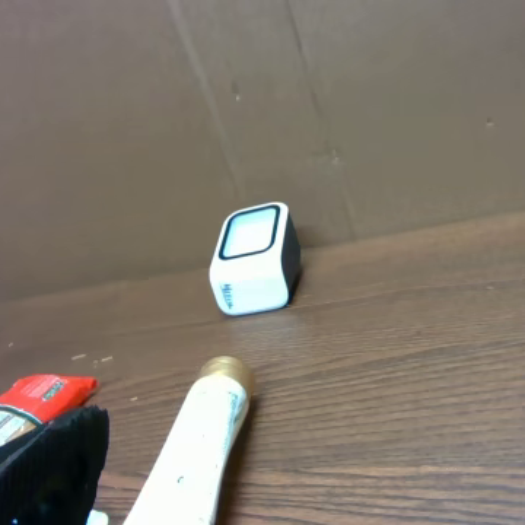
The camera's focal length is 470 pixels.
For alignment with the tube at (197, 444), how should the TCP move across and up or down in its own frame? 3.7 inches to the left, 7.0 inches down
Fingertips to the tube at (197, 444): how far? ~10.4 inches
